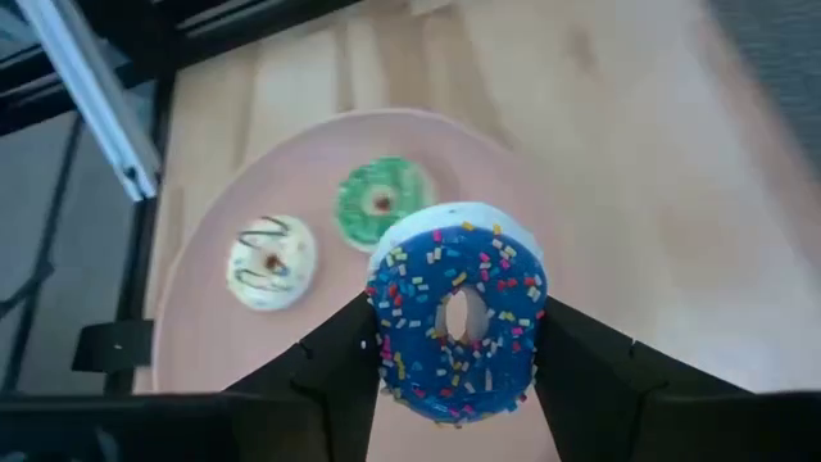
If the robot turned its wrist camera as little as possible so that the pink plate @ (218, 339) ended up dead centre, would it turn right or left? Left.
Suppose the blue sprinkled donut @ (457, 248) and the green donut @ (386, 190) traded spots. Would the blue sprinkled donut @ (457, 248) then be nearer the camera than the green donut @ (386, 190)? No.
If a point cloud filter discards everything nearer than a cutoff distance, which of the blue sprinkled donut @ (457, 248) or the green donut @ (386, 190) could survive while the other is cut? The green donut.
